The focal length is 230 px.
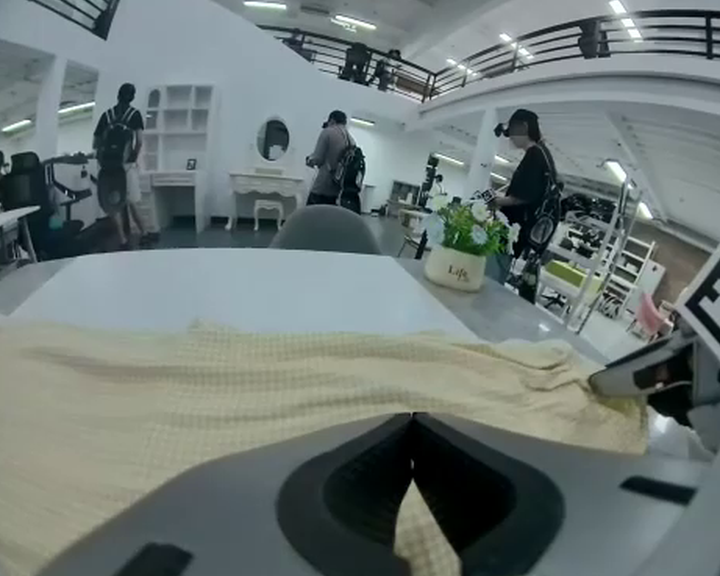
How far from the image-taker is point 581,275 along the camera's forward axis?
2.17 metres

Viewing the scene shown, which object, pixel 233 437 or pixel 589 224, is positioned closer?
pixel 233 437

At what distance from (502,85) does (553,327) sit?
3.52 meters

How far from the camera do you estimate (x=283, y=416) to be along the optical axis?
0.16 metres

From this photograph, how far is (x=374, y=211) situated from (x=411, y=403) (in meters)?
5.75

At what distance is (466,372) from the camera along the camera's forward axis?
0.682 ft

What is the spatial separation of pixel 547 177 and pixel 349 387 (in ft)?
4.58

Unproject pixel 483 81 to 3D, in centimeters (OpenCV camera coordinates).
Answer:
(158.9, -299.4, 242.7)

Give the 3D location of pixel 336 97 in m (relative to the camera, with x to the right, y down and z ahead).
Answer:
(-0.442, -2.715, 2.909)

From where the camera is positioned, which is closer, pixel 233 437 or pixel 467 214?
pixel 233 437

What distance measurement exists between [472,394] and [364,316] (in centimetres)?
17.4

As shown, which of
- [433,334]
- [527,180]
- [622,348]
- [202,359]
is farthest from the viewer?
[622,348]

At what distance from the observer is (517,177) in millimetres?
1039

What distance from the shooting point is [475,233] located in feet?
1.21

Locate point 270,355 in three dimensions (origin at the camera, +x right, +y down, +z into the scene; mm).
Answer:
(-82, 60, 210)

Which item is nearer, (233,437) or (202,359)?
(233,437)

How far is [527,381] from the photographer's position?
0.19 meters

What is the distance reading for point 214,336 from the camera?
225 millimetres

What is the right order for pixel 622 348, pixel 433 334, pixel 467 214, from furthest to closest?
1. pixel 622 348
2. pixel 467 214
3. pixel 433 334

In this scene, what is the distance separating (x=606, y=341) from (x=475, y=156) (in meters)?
3.29

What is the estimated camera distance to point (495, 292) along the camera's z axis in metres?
0.47

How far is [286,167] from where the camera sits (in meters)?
3.19

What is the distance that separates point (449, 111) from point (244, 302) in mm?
4606
